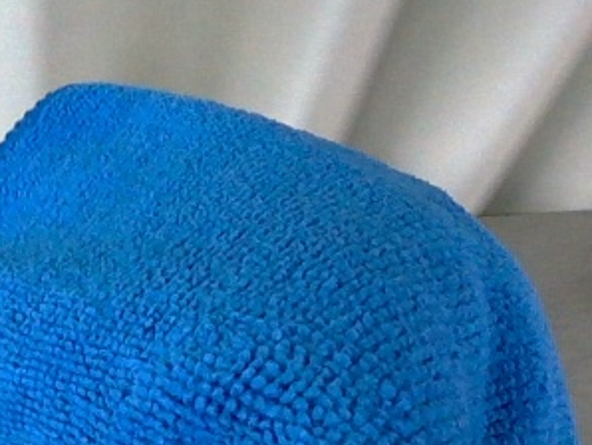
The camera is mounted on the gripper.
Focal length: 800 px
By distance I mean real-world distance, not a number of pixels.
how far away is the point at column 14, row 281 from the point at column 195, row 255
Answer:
1.1 in.
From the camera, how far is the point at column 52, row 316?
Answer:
4.1 in.
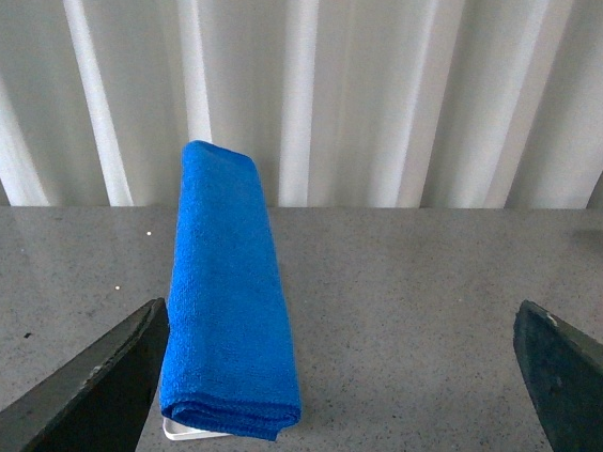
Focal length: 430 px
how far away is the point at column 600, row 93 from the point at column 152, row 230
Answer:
28.7 in.
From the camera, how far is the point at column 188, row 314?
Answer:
11.5 in.
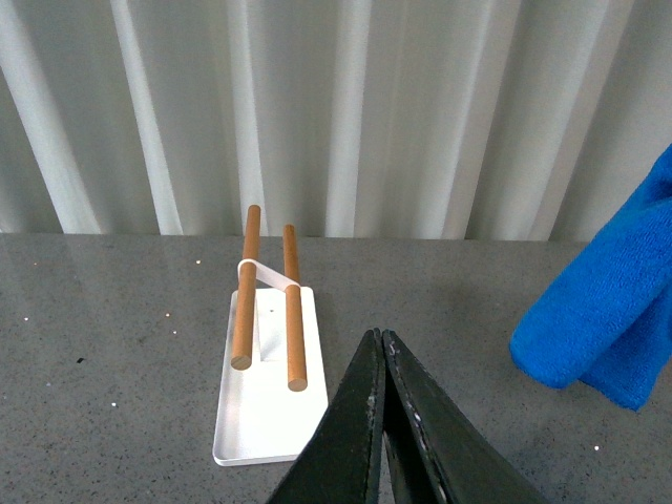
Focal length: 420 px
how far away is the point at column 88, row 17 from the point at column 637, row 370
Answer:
28.2 in.
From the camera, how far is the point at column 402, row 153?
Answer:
26.8 in.
